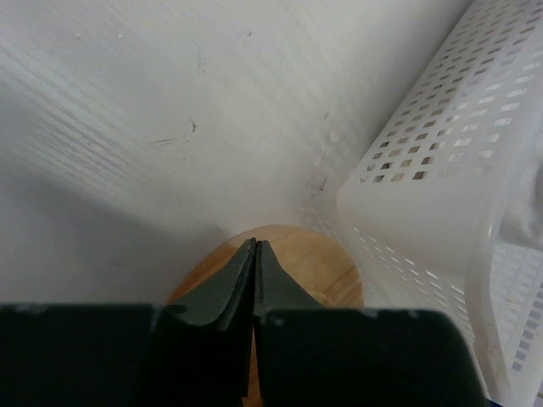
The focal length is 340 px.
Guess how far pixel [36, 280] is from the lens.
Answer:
approximately 12.1 centimetres
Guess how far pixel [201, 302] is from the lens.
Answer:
approximately 7.9 centimetres
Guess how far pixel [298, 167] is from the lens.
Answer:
approximately 19.7 centimetres
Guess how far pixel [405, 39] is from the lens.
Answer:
approximately 24.4 centimetres
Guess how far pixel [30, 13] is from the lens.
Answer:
approximately 10.7 centimetres
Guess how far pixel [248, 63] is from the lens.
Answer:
approximately 16.3 centimetres
